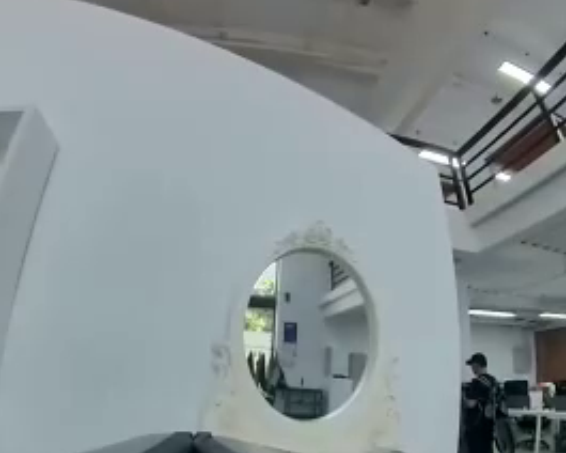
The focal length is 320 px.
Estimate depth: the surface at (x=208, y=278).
Roughly 104 cm.
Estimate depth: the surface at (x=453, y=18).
Roughly 415 cm.
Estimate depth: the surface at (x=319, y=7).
Roughly 464 cm.
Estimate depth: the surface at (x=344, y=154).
Roughly 142 cm.
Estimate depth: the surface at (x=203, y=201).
Roughly 115 cm.
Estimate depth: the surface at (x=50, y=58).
Roughly 130 cm.
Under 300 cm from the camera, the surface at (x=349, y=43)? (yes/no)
No.
